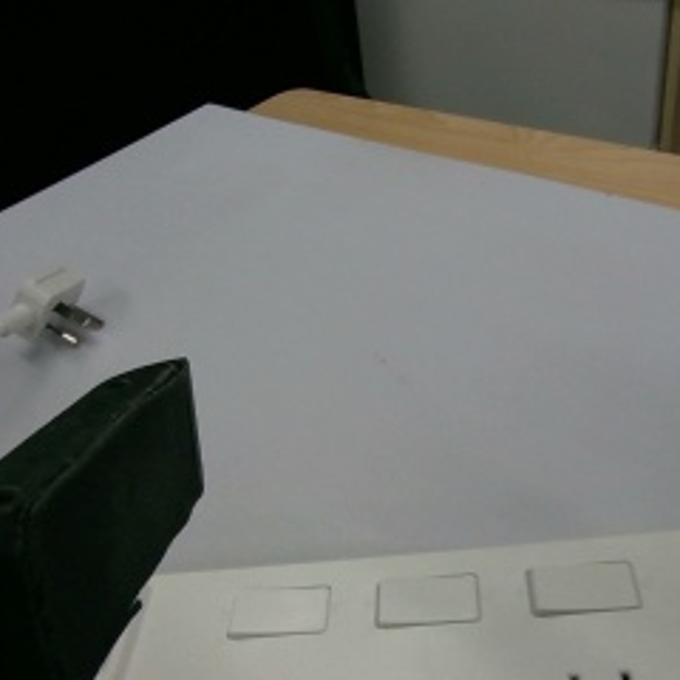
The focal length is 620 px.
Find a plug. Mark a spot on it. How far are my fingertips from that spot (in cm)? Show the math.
Where the fingertips would meet: pixel (475, 375), depth ≈ 11.2 cm
Plug: pixel (46, 298), depth ≈ 31.1 cm
Ahead = object depth − fingertip depth = 31.1 − 11.2 = 19.9 cm
Right of the fingertips ≈ -20.2 cm
Down from the fingertips ≈ -2.7 cm
Total distance = √(ahead² + right² + down²) = √(19.9² + (-20.2)² + (-2.7)²) = 28.5 cm
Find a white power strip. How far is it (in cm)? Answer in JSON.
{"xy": [641, 607], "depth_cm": 16.5}
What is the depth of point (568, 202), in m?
0.36
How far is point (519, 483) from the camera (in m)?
0.23
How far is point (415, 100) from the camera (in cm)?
165.9
